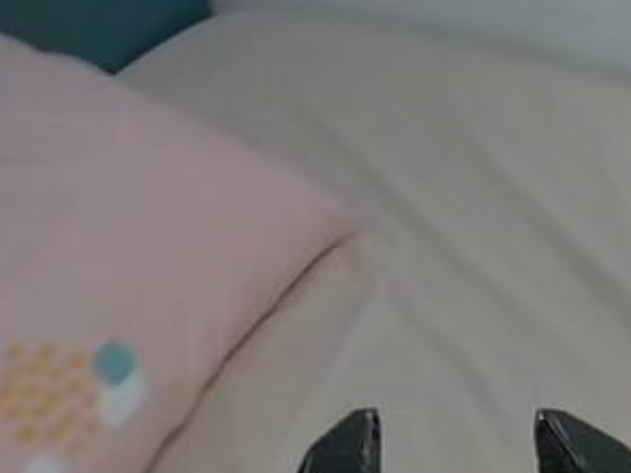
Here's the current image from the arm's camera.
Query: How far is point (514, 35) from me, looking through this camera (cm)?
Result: Approx. 92.4 centimeters
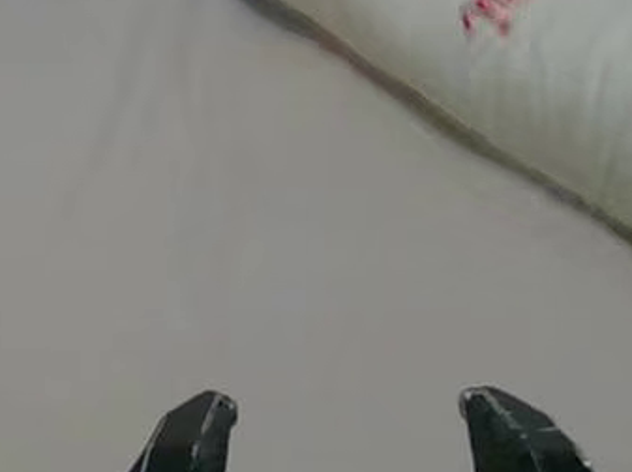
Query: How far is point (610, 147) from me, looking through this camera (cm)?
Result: Approx. 42.3 centimeters
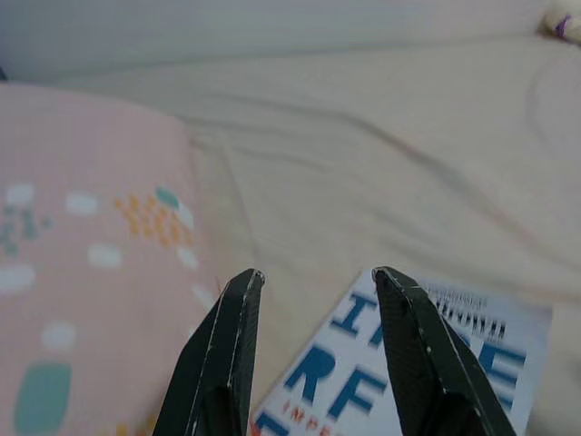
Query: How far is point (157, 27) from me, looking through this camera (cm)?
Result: Approx. 77.8 centimeters
